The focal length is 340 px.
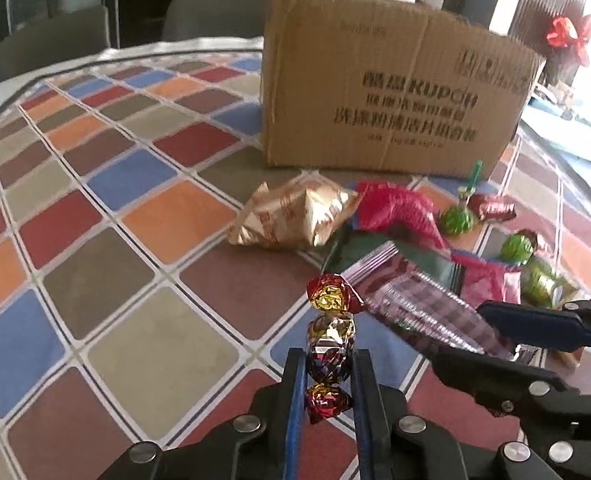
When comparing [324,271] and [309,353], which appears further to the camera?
[324,271]

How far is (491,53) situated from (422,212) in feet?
0.476

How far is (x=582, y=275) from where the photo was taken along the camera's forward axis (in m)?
0.236

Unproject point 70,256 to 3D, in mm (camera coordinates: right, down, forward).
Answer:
(-158, 7, 204)

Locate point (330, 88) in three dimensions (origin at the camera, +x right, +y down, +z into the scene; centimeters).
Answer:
(2.4, -11.1, 23.3)

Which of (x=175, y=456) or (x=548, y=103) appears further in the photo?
(x=548, y=103)

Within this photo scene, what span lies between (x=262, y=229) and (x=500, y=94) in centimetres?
22.7

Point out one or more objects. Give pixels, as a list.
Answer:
- foil candy string (331, 339)

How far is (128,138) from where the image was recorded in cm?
31.3

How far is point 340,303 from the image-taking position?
0.134 meters

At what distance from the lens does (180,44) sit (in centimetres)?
61.0

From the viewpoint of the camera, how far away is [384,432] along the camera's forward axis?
7.3cm

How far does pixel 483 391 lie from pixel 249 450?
83mm

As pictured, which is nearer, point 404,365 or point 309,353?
point 309,353

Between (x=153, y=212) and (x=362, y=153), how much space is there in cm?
17.3

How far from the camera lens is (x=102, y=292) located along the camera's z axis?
187mm

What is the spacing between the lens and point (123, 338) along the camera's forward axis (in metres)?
0.168

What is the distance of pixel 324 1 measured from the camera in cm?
18.4
